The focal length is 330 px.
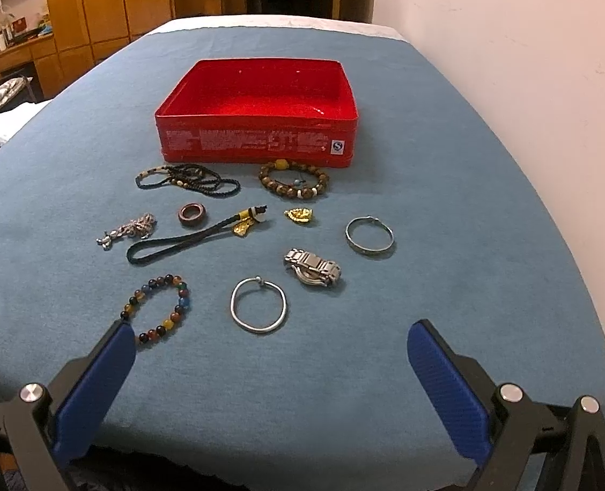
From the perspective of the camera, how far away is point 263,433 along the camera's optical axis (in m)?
0.198

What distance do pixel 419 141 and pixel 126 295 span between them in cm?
44.0

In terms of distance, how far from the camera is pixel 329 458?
0.189 m

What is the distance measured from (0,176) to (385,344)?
59.5cm

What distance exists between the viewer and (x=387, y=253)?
310 mm

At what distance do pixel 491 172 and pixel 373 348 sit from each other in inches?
13.86

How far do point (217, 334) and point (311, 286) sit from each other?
0.292 ft

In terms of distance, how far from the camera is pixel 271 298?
0.269 meters

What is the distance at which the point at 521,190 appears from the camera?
41.1 cm

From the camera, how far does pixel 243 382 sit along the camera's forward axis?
0.221 m

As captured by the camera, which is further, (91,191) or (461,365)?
(91,191)

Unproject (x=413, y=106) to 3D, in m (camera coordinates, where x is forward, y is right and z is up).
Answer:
(0.553, 0.212, 0.257)

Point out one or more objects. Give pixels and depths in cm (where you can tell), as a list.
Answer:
- black cord charm (191, 240)
- plain silver bangle (259, 304)
- blue-covered table (459, 311): 27.1 cm
- silver chain (129, 228)
- brown bead bracelet (295, 180)
- empty red tin box (258, 140): 36.5 cm

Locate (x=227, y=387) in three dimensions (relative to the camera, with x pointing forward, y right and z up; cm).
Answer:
(21.7, -5.2, -10.3)

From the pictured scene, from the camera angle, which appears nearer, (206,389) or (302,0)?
(206,389)

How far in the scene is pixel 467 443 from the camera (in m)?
0.067

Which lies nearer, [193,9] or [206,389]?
[206,389]

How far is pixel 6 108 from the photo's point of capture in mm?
1422
